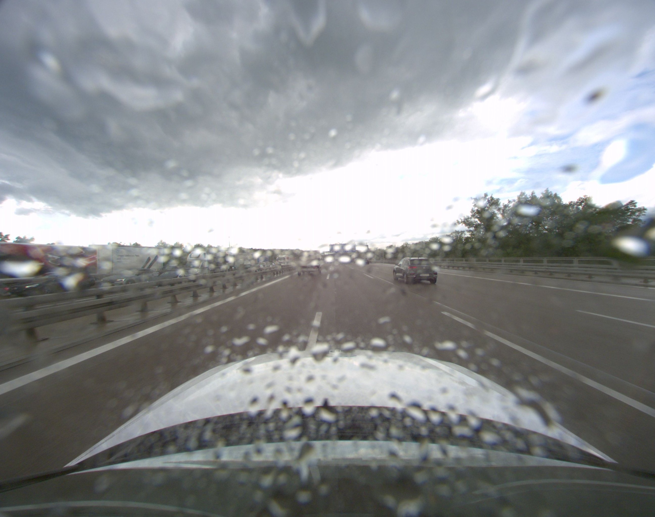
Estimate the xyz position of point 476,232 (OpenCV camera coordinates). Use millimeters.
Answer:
(27427, -4653, 46360)

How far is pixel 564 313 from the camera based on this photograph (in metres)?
6.34

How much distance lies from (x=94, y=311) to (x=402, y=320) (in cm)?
696

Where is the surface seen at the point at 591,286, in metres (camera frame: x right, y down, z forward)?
(12.48, 1.39, 11.78)

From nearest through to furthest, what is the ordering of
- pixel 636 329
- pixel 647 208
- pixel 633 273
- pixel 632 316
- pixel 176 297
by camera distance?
pixel 636 329 < pixel 632 316 < pixel 176 297 < pixel 633 273 < pixel 647 208

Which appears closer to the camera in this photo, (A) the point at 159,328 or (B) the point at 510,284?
(A) the point at 159,328

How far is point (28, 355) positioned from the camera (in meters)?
3.81

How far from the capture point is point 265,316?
6505mm

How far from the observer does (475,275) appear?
18.7 m

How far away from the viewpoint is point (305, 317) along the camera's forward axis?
6.34 meters

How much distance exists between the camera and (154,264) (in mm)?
32137

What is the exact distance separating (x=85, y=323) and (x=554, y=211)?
52.2 meters

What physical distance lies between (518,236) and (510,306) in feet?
139

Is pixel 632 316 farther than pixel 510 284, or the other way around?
pixel 510 284

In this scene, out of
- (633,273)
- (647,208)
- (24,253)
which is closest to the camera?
(633,273)

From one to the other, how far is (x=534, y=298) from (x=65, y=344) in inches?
499

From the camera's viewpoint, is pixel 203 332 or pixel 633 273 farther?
pixel 633 273

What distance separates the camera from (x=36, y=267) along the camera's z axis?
19.5 m

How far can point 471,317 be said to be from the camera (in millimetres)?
6040

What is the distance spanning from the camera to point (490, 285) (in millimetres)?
12512

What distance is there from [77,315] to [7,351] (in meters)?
1.11

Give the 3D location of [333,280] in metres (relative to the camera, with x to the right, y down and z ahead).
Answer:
(0.07, 1.59, 16.69)

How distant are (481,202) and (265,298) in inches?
1755
